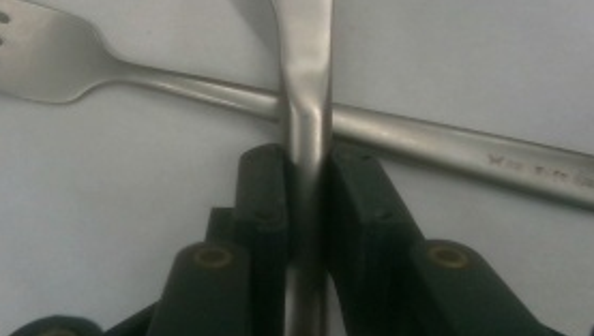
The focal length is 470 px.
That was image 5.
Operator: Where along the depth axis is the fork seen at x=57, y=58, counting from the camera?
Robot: 0.11 metres.
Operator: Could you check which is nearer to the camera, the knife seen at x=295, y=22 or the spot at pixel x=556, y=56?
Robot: The knife seen at x=295, y=22.
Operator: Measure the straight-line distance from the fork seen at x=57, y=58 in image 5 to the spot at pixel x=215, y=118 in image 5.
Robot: 0.04 metres.
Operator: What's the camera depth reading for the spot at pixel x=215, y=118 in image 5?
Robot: 0.11 metres.
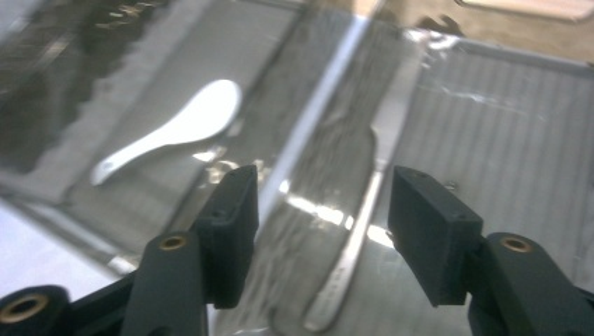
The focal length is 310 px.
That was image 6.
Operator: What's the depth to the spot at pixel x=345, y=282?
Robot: 0.18 metres.
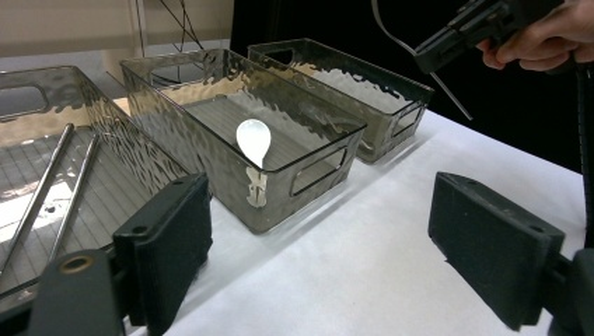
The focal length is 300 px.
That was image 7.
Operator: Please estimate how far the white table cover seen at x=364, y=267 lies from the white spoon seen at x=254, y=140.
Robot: 0.19 metres.
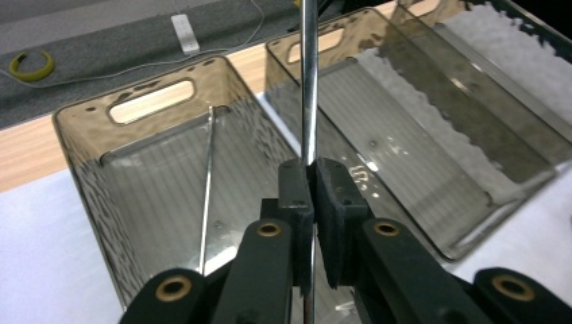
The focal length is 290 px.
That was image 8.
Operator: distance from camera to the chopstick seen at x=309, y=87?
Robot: 0.09 metres.
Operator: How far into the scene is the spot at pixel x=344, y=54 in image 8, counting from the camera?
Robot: 0.40 metres.
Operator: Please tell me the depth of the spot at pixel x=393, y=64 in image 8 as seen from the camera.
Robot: 0.36 metres.
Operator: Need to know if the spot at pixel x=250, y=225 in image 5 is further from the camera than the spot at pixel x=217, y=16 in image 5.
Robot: No.
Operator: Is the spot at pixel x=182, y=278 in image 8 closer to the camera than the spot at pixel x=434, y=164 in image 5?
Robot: Yes.
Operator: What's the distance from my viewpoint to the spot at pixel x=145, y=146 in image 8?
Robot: 0.31 metres.
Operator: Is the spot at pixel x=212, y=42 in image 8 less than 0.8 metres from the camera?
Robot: No.
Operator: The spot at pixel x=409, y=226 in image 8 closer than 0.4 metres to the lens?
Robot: Yes.
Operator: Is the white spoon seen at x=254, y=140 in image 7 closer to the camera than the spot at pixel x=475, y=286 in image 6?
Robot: No.
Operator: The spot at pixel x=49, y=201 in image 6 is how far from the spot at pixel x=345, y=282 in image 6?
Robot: 0.24 metres.
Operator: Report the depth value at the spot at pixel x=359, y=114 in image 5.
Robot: 0.11 metres.
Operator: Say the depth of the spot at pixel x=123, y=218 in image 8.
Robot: 0.27 metres.
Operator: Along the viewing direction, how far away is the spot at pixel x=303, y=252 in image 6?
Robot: 0.20 metres.
